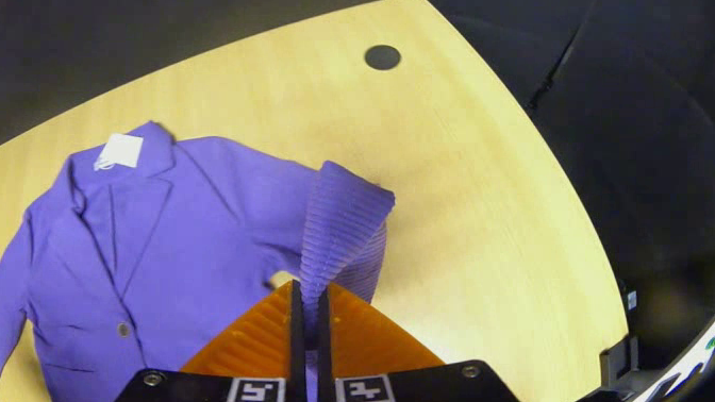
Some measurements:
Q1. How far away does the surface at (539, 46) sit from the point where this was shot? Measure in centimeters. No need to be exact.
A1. Estimated at 65 cm.

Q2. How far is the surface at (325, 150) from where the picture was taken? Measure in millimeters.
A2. The camera is 414 mm from the surface at (325, 150).

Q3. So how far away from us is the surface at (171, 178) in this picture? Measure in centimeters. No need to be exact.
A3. I'd say 40 cm.

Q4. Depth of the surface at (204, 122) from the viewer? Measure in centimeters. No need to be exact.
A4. It's roughly 44 cm from the lens.

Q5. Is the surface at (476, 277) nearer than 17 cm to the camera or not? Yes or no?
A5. no

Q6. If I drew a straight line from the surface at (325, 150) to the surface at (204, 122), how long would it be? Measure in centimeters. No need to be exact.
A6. They're about 18 cm apart.

